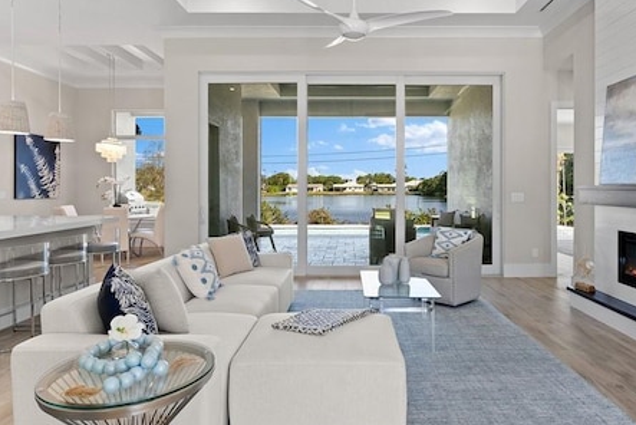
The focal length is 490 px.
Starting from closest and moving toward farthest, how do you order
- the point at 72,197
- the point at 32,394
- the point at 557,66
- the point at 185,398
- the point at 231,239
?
the point at 185,398 → the point at 32,394 → the point at 231,239 → the point at 557,66 → the point at 72,197

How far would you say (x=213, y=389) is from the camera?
7.15ft

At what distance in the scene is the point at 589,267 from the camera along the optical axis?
4738mm

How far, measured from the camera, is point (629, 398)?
2785mm

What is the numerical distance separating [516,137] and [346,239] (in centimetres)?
256

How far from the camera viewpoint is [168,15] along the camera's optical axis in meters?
5.68

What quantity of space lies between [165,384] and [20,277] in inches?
107

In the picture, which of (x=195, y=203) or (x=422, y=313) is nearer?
(x=422, y=313)

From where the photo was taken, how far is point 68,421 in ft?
5.20

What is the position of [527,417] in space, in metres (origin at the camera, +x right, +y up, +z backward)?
(1.08, -1.05, -2.57)

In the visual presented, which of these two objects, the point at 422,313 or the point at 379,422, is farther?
the point at 422,313

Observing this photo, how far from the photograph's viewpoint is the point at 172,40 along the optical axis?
628 cm

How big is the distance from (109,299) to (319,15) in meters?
4.42

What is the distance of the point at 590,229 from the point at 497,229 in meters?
1.39

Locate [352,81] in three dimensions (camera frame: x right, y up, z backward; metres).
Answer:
(0.46, 1.74, -6.44)

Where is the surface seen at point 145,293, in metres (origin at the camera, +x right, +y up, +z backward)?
(-0.88, -0.41, -2.57)

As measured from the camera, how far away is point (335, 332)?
2.69m

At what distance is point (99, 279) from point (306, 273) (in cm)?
277

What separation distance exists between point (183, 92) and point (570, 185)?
8905 millimetres

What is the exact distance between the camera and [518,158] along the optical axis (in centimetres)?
626

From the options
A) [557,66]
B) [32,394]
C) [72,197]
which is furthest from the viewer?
[72,197]

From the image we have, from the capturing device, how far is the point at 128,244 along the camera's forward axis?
26.7 ft

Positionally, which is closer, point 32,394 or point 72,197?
point 32,394
